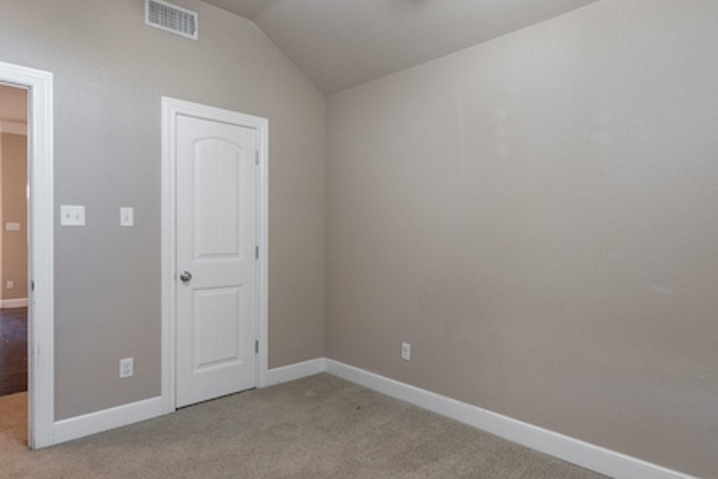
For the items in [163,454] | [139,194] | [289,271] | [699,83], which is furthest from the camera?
[289,271]

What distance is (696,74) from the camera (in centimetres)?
200

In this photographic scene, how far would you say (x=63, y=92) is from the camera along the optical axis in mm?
2789

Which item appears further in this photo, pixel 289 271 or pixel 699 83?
pixel 289 271

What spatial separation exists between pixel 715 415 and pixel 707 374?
7.1 inches

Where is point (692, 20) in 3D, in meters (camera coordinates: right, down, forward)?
(1.52, -0.99, 2.02)

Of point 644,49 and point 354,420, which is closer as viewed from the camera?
point 644,49

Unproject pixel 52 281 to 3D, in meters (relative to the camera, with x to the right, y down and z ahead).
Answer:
(-1.76, 0.25, 2.72)

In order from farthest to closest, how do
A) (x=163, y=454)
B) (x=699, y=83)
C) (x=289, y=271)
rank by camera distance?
(x=289, y=271) → (x=163, y=454) → (x=699, y=83)

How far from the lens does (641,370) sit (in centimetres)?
214

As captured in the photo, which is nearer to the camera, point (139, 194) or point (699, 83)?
point (699, 83)

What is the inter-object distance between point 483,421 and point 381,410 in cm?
72

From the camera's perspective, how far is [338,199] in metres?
3.95

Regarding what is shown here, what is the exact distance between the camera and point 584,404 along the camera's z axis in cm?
235

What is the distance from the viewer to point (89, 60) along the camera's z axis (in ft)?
9.45

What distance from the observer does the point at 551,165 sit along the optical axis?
251cm

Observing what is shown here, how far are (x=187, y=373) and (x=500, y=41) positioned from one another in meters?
3.04

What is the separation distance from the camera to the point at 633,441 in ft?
7.09

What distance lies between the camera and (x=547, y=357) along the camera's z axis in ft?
8.26

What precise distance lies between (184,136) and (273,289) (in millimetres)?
1329

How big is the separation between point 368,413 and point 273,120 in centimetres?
239

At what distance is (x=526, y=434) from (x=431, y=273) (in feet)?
3.92

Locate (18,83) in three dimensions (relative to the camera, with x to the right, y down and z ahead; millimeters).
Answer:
(-1881, -860, 2679)
